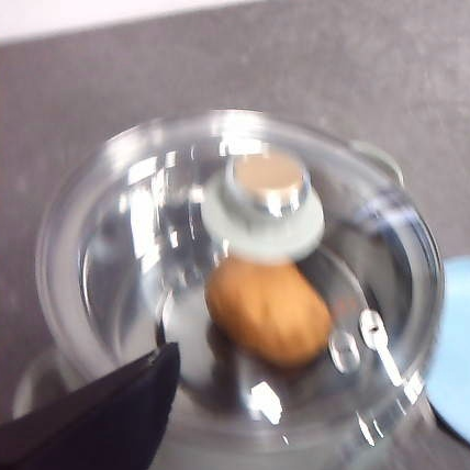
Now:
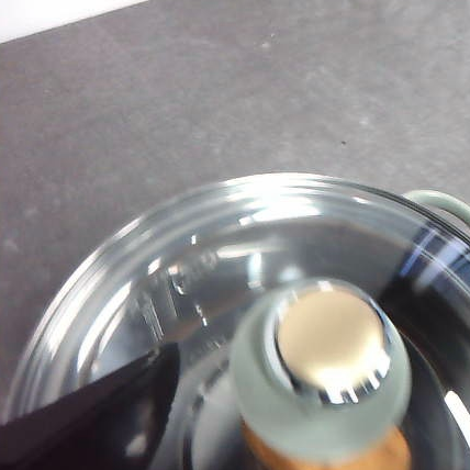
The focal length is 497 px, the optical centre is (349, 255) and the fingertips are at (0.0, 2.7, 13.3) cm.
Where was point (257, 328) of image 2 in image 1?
[222, 178]
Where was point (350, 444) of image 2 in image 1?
[275, 247]
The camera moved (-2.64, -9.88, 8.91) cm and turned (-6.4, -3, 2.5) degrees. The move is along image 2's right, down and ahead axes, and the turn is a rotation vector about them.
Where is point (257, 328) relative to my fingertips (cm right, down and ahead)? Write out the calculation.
Same point in image 1: (222, 178)
Lens distortion: small
Corrected for the turn = (222, 178) rotated by (6.4, 3, -2.5) degrees = (242, 126)
Parallax in y = 126 − 328 = -202 px
Pixels from centre = 126 − 255 = -129 px
Depth = (focal length × move down − pixels from centre × move ahead) ÷ parallax = (497 × (-9.88) − (-129) × 8.91) ÷ (-202) = (-4910.36 − (-1149.39)) ÷ (-202) = -3760.97 ÷ (-202) = 18.6 cm
Right of the camera = (x − centre x) × depth ÷ focal length = (257 − 349) × 18.6 ÷ 497 = -3.4 cm
Down from the camera = (y − centre y) × depth ÷ focal length = (328 − 255) × 18.6 ÷ 497 = 2.7 cm
From the fingertips = (right, down, depth) − fingertips = (-3.4, 2.7, 18.6) − (0.0, 2.7, 13.3) = (-3.4, 0.0, 5.3) cm
Between the fingers? no
